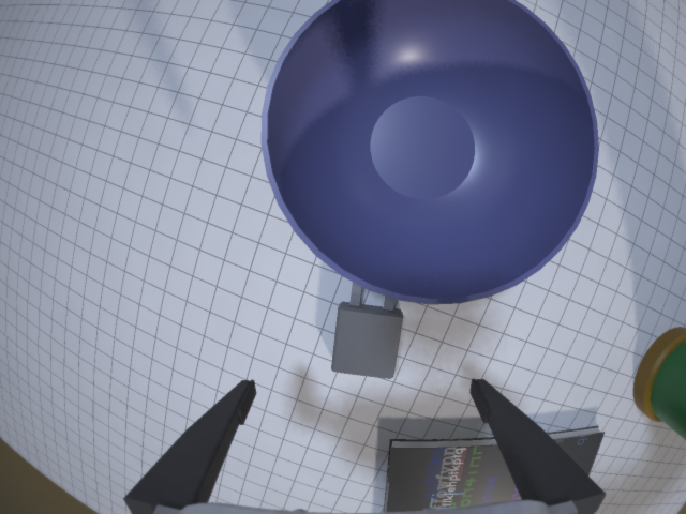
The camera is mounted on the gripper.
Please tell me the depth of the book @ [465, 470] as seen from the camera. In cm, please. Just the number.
24.9
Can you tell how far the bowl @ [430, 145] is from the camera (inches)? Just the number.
9.0
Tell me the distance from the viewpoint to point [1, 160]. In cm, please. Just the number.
26.2
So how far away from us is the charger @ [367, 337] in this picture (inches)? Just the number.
9.3
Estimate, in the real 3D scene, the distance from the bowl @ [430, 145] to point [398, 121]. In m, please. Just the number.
0.026
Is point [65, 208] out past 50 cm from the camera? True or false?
False.
